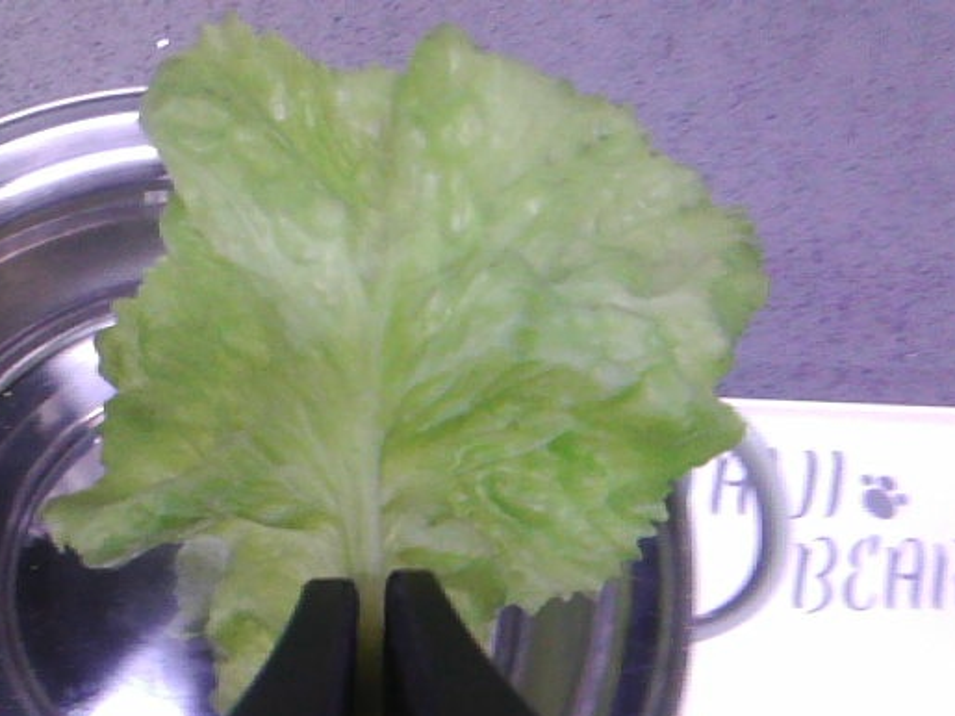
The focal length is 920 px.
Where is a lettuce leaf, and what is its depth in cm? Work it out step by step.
Pixel: (405, 351)
Edge pixels: (117, 314), (705, 461)
Apparent span = sqrt((705 - 117)^2 + (461 - 314)^2) = 606 px
Real span: about 9.9 cm
Depth = focal length * real span / apparent span = 920 * 9.9 / 606 = 15.0 cm
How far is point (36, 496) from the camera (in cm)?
29.1
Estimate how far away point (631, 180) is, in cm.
15.0
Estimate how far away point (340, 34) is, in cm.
43.4
